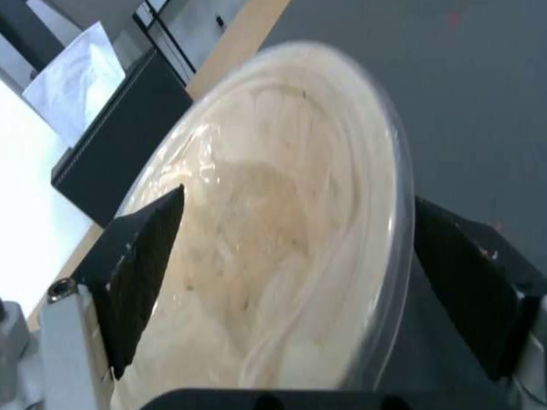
deeper of the spot at pixel (515,273) and the spot at pixel (73,126) ... The spot at pixel (73,126).
depth at the spot at pixel (457,249) ... 9 cm.
the spot at pixel (457,249)–the spot at pixel (70,74) distance ... 49 cm.
camera depth of the spot at pixel (70,74) ... 40 cm.
distance from camera to the spot at pixel (546,298) ... 7 cm.
viewer distance to the spot at pixel (428,326) ... 12 cm.
